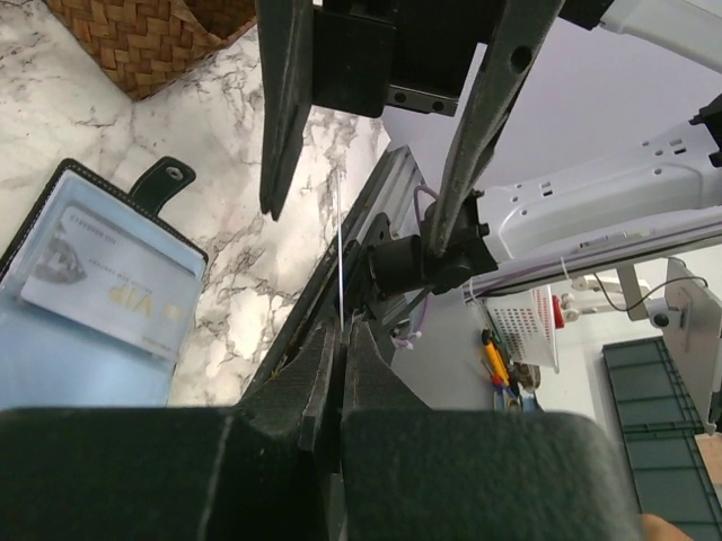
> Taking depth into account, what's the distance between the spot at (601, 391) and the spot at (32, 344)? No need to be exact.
Looks like 2732 millimeters.
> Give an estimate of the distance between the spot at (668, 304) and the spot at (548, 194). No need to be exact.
Looks like 584 millimeters.
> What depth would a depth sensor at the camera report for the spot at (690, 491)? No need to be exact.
Approximately 1906 millimeters.
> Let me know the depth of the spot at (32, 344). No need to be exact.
Roughly 206 millimeters.
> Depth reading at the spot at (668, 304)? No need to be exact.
Depth: 819 millimeters.
